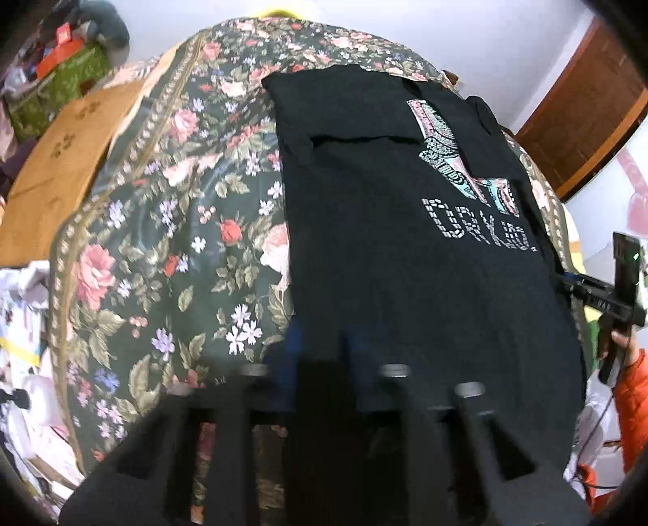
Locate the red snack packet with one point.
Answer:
not found
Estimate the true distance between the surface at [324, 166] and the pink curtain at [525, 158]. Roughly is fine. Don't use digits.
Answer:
no pink curtain visible
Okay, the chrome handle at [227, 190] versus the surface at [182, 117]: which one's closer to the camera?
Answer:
chrome handle not visible
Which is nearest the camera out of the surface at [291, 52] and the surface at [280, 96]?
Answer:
the surface at [280, 96]
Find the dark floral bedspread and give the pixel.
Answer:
[170, 227]
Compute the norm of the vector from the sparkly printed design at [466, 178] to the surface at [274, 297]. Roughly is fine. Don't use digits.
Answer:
twenty-one centimetres
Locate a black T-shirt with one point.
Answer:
[405, 251]
